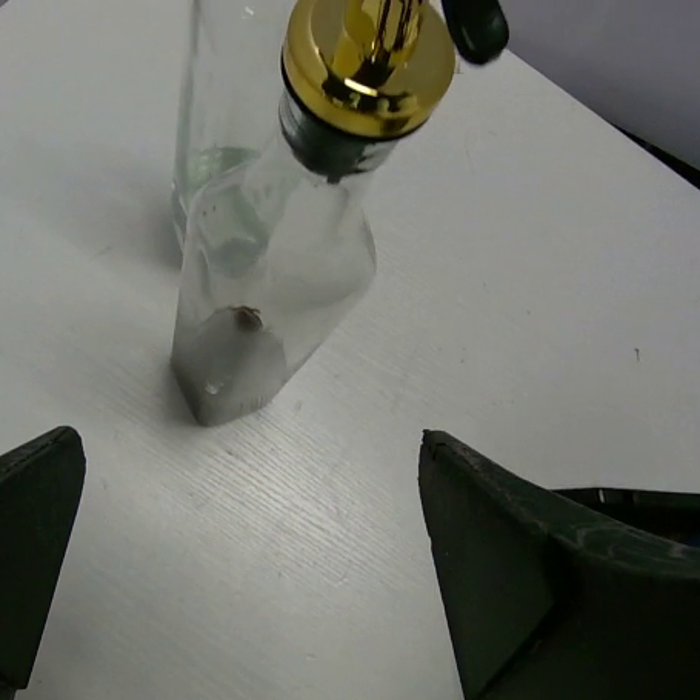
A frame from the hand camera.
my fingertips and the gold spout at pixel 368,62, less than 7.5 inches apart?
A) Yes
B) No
A
